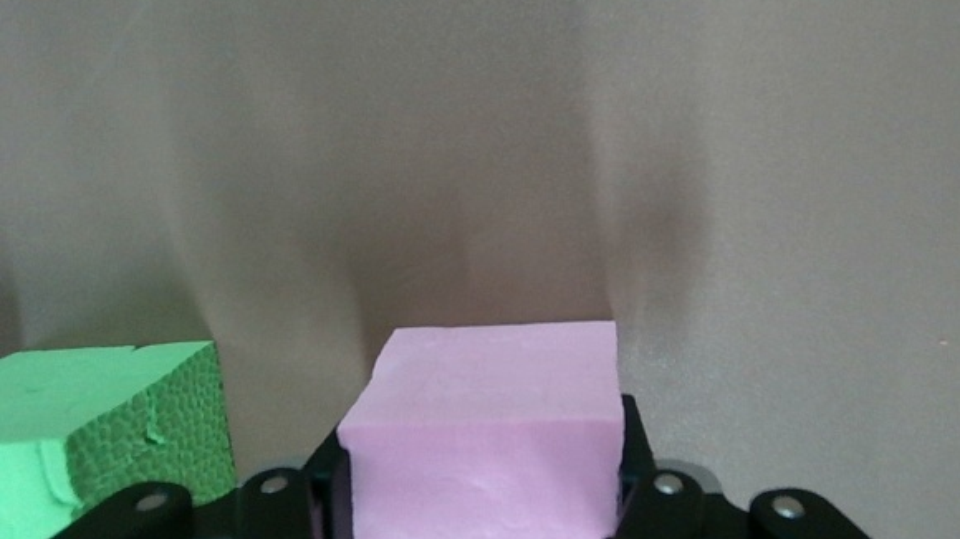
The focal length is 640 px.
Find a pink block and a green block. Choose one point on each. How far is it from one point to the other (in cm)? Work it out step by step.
Pink block: pixel (482, 458), depth ≈ 12.9 cm
Green block: pixel (103, 432), depth ≈ 14.0 cm
Difference in the image plane ≈ 8.4 cm
Depth difference = 14.0 - 12.9 = 1.1 cm
Total distance = sqrt(difference in the image plane^2 + depth difference^2) = sqrt(8.4^2 + 1.1^2) = 8.5 cm
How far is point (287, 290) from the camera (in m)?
0.18
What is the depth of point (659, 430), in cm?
18.2
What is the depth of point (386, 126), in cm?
17.4
